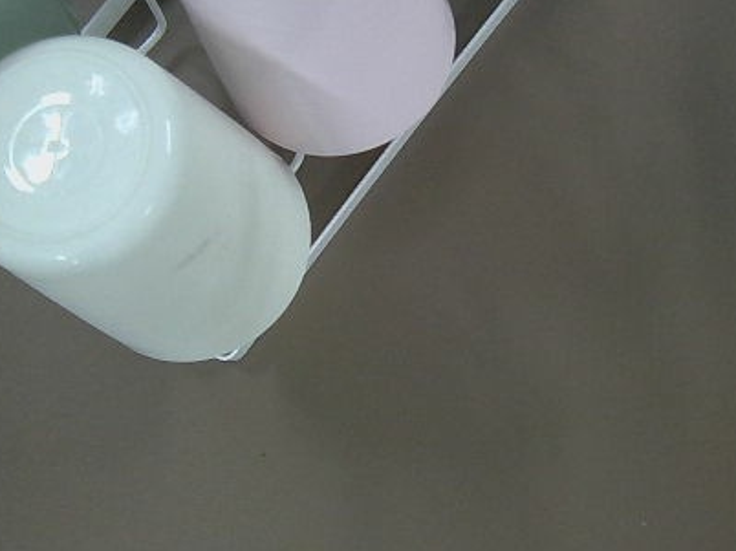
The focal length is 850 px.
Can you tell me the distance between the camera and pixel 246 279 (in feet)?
0.755

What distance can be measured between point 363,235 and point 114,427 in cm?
12.5

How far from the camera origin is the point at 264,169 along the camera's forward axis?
0.237 m

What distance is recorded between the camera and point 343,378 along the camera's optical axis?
1.119 ft

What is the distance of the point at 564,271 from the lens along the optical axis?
13.31 inches

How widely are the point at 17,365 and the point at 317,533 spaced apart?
0.451 ft

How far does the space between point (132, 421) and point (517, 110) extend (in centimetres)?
19.9

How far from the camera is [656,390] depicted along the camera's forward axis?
1.082 feet

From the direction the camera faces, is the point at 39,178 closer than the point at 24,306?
Yes

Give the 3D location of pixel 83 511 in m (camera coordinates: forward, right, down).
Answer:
(0.344, -0.112, 0.094)

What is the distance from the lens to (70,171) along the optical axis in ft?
0.623

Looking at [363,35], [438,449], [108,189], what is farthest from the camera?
[438,449]

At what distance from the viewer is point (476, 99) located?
0.349 meters

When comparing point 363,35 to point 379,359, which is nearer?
point 363,35

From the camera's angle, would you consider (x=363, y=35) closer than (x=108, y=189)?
No

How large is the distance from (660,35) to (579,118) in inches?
1.89

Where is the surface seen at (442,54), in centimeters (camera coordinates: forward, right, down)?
(25.6, 2.2, -6.6)

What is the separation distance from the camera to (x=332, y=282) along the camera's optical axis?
346mm

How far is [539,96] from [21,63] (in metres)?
0.211

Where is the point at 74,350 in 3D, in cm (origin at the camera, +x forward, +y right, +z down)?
(35.1, -11.7, 3.0)

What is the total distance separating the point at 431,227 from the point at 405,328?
0.042 metres

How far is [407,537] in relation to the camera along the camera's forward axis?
332 millimetres

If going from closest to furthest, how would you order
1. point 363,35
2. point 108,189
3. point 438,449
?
point 108,189
point 363,35
point 438,449
